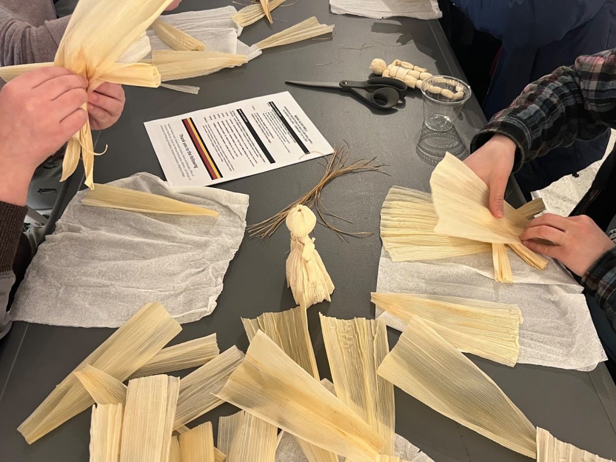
Question: Could you estimate how far the folded corn husk bundle at (295, 34) is from the camera?
A) 186.0 cm
B) 119.5 cm
Answer: B

Question: Who is nearer to the camera, the clear plastic cup or the crumpled paper towel at (132, 260)?
A) the clear plastic cup
B) the crumpled paper towel
Answer: B

Question: Tell me which of the point at (42, 374) and the black handled scissors sits nearer to the lens.
A) the point at (42, 374)
B) the black handled scissors
Answer: A

Question: I need to know: is the point at (561, 114) nearer the camera than the point at (460, 337) is?
A) No
B) Yes
Answer: A

Question: How far away from the viewer does the corn husk at (107, 361) sit?
A) 32.8 cm
B) 70.9 cm
Answer: B

